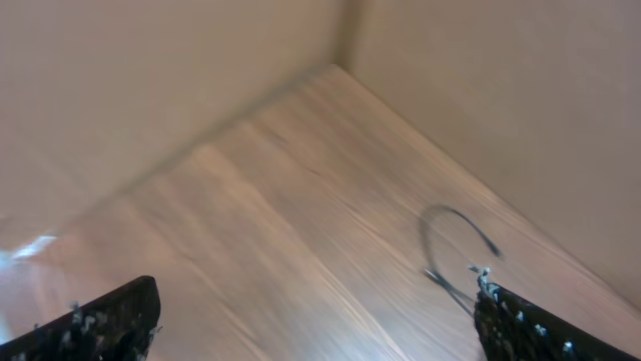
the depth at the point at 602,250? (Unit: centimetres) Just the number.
58.9
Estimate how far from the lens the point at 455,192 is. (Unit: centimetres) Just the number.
68.8
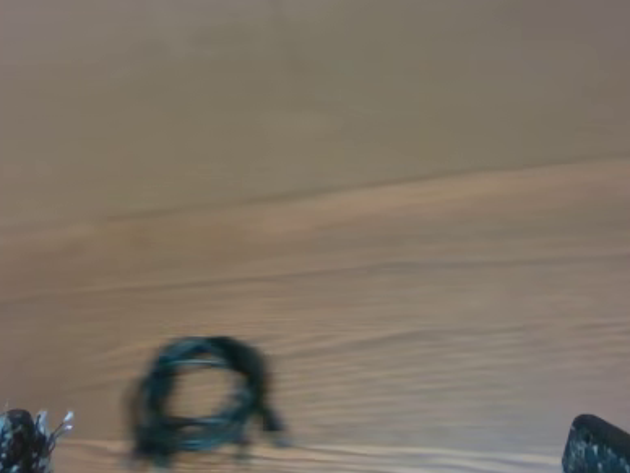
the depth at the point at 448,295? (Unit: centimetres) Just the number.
53.6
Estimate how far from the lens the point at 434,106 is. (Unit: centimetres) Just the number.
63.5
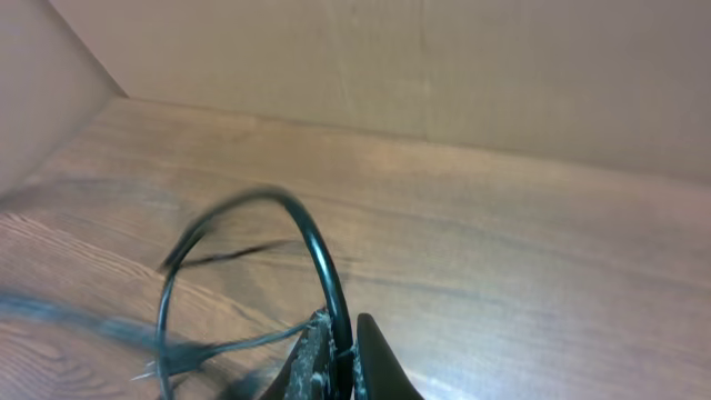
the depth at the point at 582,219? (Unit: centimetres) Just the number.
50.4
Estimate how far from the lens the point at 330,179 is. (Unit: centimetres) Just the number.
64.4
